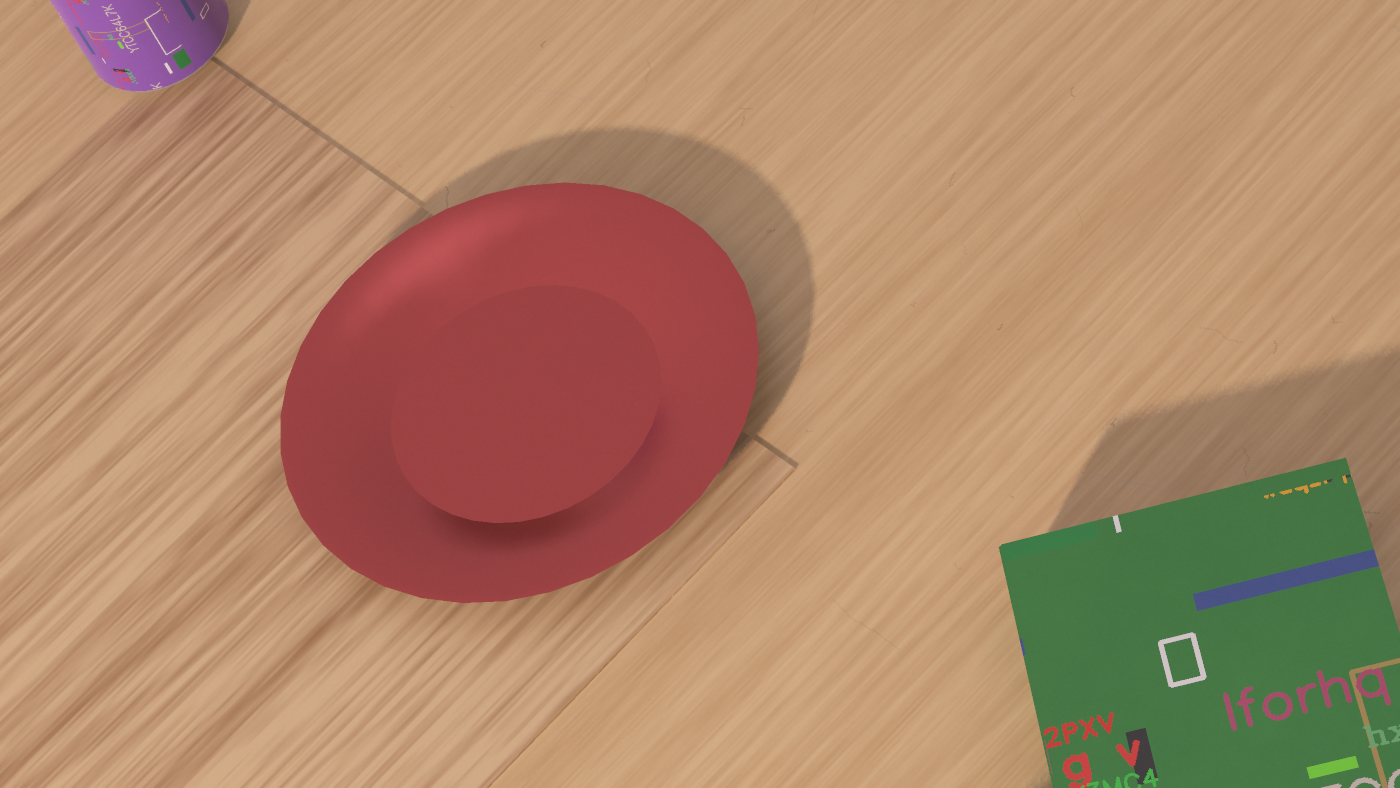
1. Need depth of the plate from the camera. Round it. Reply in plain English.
Somewhere near 1.3 m.
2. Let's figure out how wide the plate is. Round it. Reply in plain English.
That'd be about 0.2 m.
